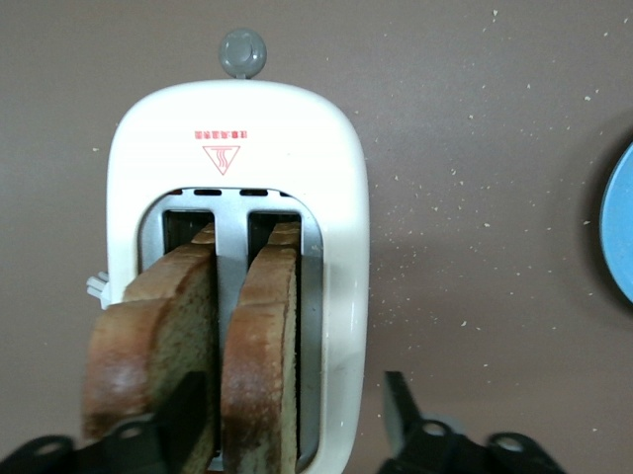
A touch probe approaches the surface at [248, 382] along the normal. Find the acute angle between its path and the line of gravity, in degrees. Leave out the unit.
21
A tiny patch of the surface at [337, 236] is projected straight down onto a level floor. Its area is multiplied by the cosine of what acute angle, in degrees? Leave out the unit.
12
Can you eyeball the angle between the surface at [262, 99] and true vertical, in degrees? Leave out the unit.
62
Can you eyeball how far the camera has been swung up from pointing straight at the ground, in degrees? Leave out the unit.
8
